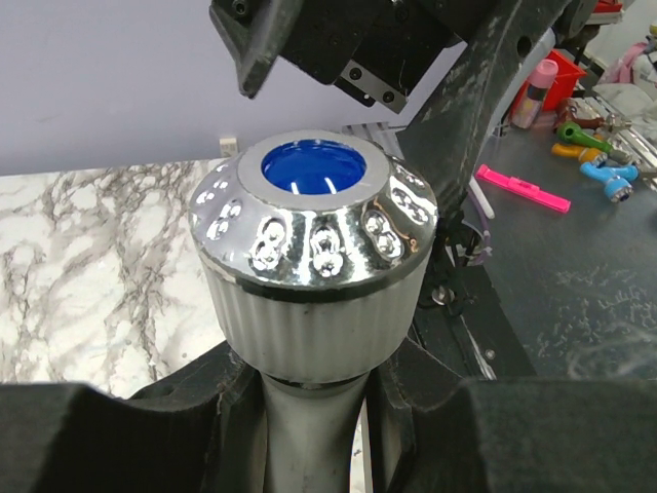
Looking through the camera, the spot at pixel (193, 430) is about 5 centimetres away.
The vector from the spot at pixel (193, 430) to the spot at pixel (586, 224) has a length of 78 centimetres.
As for the spot at pixel (342, 303) and the spot at pixel (98, 300), the farther away is the spot at pixel (98, 300).
The spot at pixel (433, 21) sits 20 centimetres from the camera.
In this photo, of the spot at pixel (68, 100) and the spot at pixel (223, 196), the one closer to the camera is the spot at pixel (223, 196).
Seen from the camera, the spot at pixel (586, 224) lies at a depth of 70 centimetres.
A string stretched from the spot at pixel (223, 196) to the spot at pixel (98, 300) would measure 60 centimetres.
